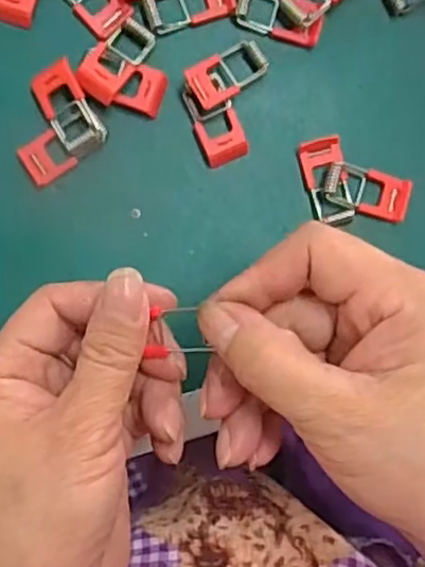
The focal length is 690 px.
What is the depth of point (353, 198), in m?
0.29
